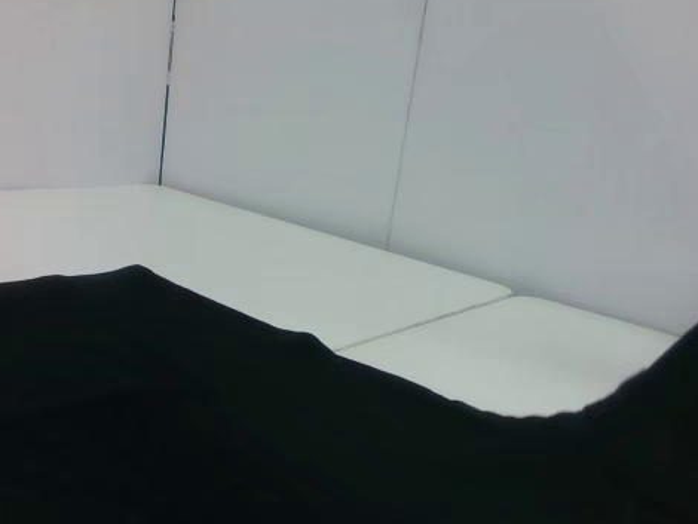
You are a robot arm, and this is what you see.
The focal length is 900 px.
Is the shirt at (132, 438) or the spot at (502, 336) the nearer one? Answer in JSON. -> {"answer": "shirt at (132, 438)"}
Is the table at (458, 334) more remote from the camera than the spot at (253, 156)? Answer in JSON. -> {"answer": false}
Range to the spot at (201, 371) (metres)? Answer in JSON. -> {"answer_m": 0.607}
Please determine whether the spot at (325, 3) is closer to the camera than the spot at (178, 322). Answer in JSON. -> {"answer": false}
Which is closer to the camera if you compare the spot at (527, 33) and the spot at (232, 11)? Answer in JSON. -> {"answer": "spot at (527, 33)"}
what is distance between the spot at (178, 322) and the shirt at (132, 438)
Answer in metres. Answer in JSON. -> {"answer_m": 0.204}
